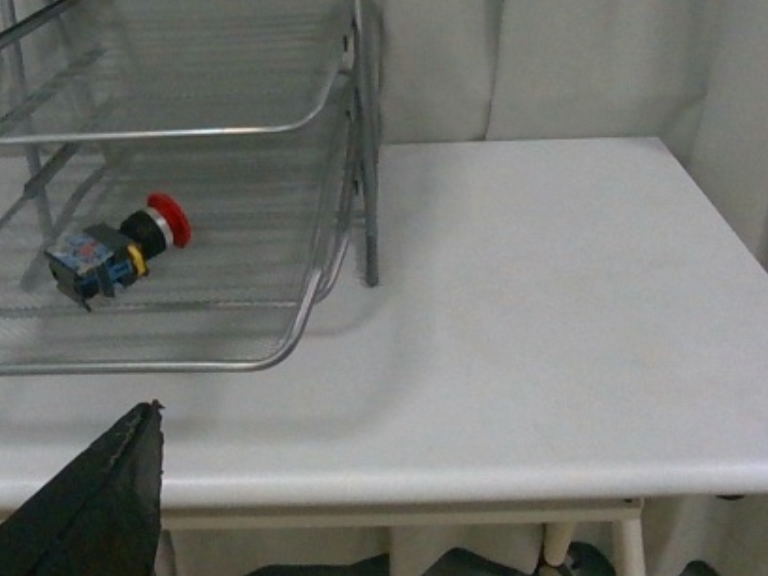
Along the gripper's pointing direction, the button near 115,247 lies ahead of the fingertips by 29.3 cm.
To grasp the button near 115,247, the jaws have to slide left.
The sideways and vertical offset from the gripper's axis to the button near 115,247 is 15.9 cm left and 15.0 cm down.
